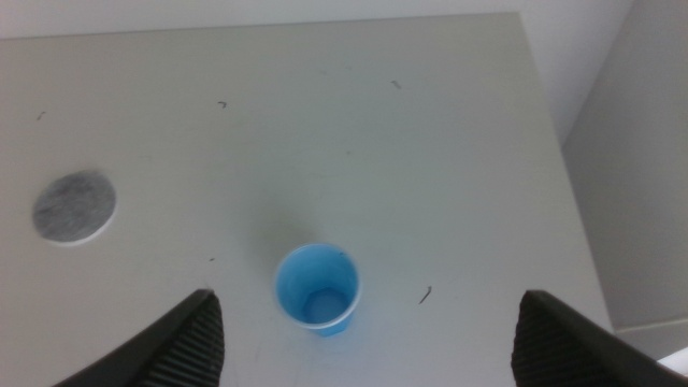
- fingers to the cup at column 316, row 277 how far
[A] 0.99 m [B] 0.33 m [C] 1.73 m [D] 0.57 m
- B
